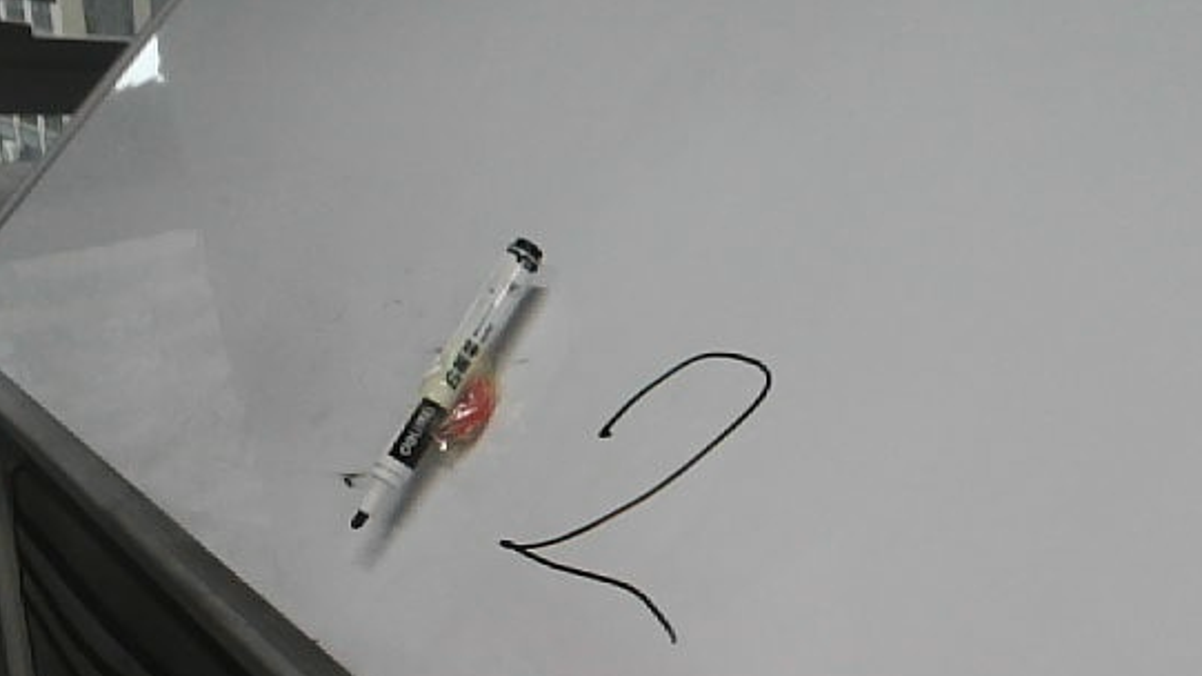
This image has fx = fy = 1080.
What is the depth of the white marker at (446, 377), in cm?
44.7
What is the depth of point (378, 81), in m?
0.631
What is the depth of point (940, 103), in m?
0.412
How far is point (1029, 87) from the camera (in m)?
0.394
